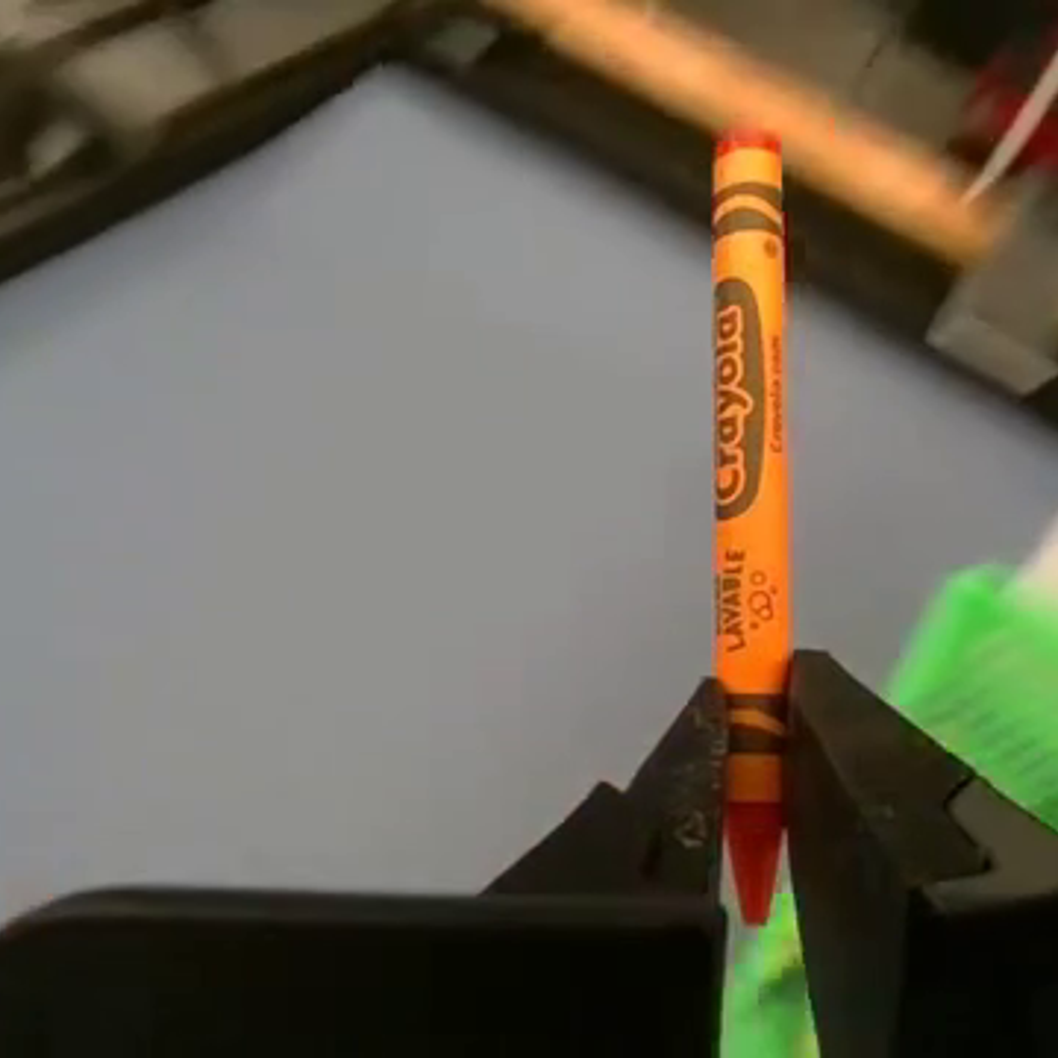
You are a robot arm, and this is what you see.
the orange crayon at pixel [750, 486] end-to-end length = 3.5 inches.
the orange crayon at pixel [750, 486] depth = 4.2 inches.
